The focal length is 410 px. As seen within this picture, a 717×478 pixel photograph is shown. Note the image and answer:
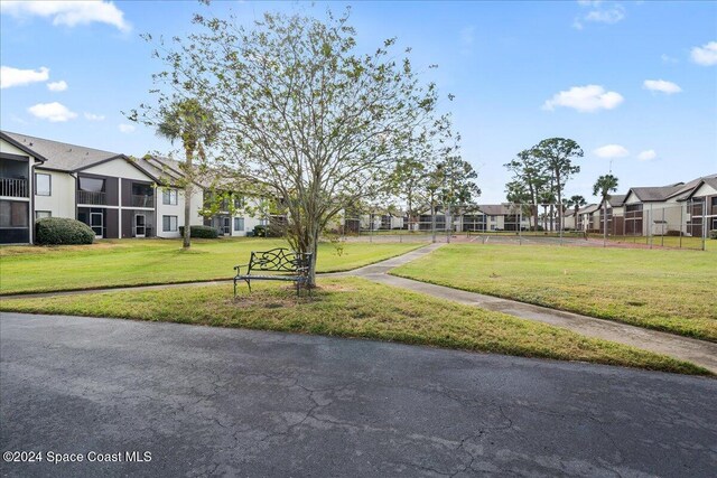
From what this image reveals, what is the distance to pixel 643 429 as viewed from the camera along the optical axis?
11.7 feet

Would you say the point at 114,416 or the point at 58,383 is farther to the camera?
the point at 58,383

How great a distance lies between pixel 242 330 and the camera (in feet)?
22.9

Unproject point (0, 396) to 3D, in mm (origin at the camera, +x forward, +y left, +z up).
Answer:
(4348, 3828, -1689)

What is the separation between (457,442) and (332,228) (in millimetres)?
8259

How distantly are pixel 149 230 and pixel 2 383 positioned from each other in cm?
3981

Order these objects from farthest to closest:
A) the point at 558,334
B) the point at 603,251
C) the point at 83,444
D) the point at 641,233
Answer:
1. the point at 641,233
2. the point at 603,251
3. the point at 558,334
4. the point at 83,444

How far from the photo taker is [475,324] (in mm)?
6820

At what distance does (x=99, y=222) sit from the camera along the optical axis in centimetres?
3559

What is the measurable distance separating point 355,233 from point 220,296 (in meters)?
37.5

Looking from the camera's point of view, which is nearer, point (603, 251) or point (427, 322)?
point (427, 322)

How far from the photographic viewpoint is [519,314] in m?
7.78

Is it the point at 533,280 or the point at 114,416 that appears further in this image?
the point at 533,280

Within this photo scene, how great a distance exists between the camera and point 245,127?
9289 millimetres

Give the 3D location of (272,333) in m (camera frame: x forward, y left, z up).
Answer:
(6.78, 1.43, -1.57)

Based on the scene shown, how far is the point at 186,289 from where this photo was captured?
1073cm

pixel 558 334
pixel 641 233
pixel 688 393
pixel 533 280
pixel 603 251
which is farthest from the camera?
pixel 641 233

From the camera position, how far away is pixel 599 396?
13.9 feet

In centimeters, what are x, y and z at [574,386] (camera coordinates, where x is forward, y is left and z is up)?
(451, -239, -164)

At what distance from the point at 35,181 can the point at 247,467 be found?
36445 millimetres

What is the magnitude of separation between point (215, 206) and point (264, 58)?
11.5 feet

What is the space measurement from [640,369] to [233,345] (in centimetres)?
547

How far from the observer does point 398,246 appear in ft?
100
